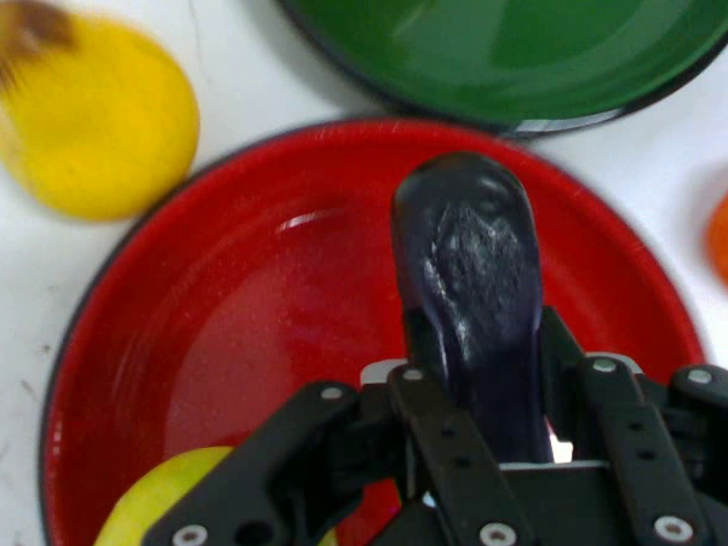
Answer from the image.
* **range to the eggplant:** 18.0 centimetres
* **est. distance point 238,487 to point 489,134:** 20.1 centimetres
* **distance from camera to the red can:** red can not found
